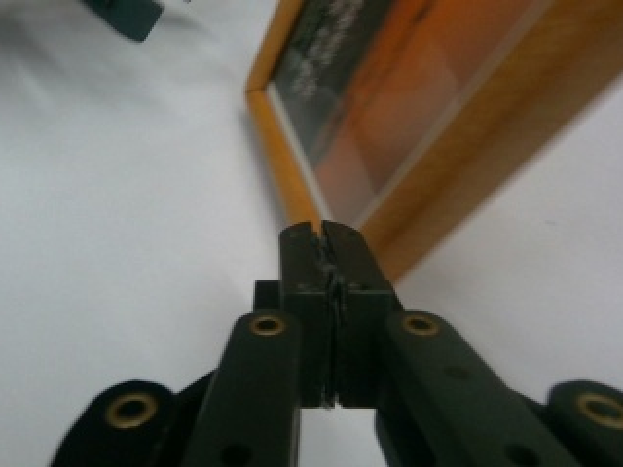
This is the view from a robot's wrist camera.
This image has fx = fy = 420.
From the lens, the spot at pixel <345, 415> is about 5 inches away.
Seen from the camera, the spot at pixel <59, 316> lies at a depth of 6 inches.
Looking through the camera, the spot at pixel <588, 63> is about 4 inches away.
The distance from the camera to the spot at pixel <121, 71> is 9 inches.
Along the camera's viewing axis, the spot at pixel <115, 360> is 5 inches out.
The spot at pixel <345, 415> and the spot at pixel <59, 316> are 4 inches apart.
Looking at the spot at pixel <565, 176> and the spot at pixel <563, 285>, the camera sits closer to the spot at pixel <563, 285>.
